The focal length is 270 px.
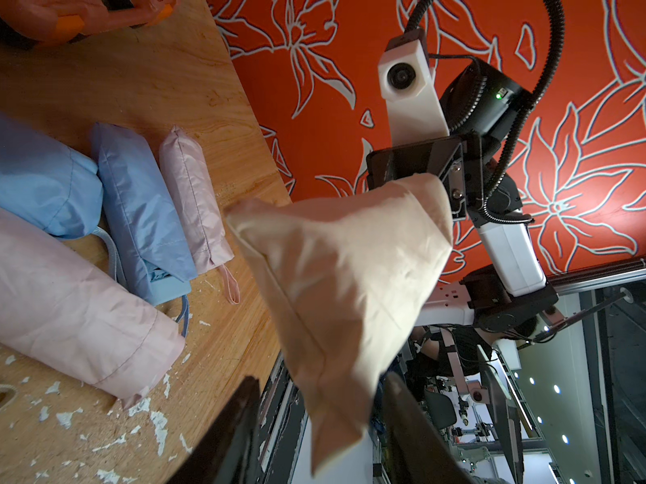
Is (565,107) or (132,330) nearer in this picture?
(132,330)

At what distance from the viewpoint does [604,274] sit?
0.70 m

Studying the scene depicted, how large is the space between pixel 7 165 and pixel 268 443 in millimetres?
423

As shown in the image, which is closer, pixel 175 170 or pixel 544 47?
pixel 175 170

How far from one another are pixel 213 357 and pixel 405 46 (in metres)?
0.38

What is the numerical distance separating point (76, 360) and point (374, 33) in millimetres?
757

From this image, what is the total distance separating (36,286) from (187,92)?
1.253 feet

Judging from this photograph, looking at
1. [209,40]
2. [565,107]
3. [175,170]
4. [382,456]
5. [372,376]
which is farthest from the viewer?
[382,456]

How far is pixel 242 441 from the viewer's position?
0.08m

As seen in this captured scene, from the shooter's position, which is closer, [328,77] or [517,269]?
[517,269]

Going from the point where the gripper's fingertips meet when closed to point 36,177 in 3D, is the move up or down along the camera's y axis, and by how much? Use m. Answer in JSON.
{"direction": "up", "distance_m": 0.092}

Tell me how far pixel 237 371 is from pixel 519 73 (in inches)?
31.51

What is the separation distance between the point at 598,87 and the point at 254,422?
0.88m

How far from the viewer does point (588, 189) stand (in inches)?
26.14

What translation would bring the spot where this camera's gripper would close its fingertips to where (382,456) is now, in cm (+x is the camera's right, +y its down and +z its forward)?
(18.7, 58.2, 77.7)

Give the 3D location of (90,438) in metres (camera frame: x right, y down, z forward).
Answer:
(-0.187, 0.147, 0.220)

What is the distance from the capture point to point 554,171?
66.4 centimetres

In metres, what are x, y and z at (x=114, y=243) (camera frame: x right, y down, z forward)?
(-0.202, 0.001, 0.261)

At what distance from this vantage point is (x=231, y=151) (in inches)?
20.76

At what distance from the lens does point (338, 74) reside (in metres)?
0.68

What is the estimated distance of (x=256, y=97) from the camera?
2.416 ft

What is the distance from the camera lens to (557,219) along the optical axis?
704 mm

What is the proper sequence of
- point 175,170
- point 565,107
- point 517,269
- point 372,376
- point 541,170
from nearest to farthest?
1. point 372,376
2. point 175,170
3. point 517,269
4. point 565,107
5. point 541,170

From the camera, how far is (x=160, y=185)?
283mm

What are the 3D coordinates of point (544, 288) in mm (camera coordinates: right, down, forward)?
(340, 66, 421)

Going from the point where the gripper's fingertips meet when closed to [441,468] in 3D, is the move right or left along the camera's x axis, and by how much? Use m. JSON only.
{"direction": "right", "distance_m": 0.026}

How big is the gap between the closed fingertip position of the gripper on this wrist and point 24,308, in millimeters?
205
